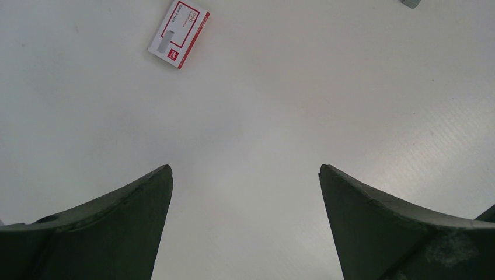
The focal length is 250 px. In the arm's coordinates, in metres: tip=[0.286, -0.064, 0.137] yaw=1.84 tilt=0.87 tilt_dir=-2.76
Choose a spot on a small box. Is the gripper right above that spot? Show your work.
Small box: pixel (186, 17)
Spot straight below the gripper: (262, 155)
Offset right in the image ≈ -0.079 m
Offset up in the image ≈ 0.147 m
Image right, in the arm's axes = (cos(yaw), sin(yaw)) = (cos(1.84), sin(1.84)) = (-0.266, 0.964)
Image up, in the arm's axes = (-sin(yaw), cos(yaw)) = (-0.964, -0.266)
Move = offset right · image right + offset up · image up = -0.079 · (-0.266, 0.964) + 0.147 · (-0.964, -0.266) = (-0.121, -0.115) m
Goal = tip + move = (0.286, -0.064) + (-0.121, -0.115) = (0.165, -0.179) m
Length of the move = √((-0.121)² + (-0.115)²) = 0.167 m
Lined up (within 0.02 m)? 0.167 ≥ 0.02, so no
